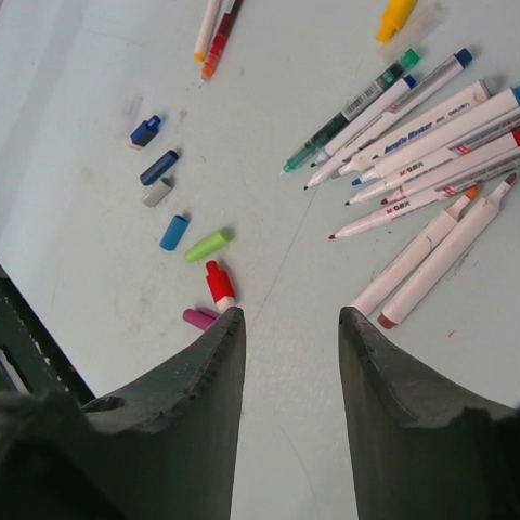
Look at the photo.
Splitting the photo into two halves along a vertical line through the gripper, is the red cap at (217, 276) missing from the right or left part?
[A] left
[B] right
[B] right
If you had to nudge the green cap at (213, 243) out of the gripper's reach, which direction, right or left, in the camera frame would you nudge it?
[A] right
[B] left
[B] left
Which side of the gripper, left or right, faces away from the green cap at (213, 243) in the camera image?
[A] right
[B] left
[A] right
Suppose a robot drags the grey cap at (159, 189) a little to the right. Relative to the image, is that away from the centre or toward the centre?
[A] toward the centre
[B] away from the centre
[A] toward the centre
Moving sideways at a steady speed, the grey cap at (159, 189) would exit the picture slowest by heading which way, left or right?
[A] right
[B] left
[A] right
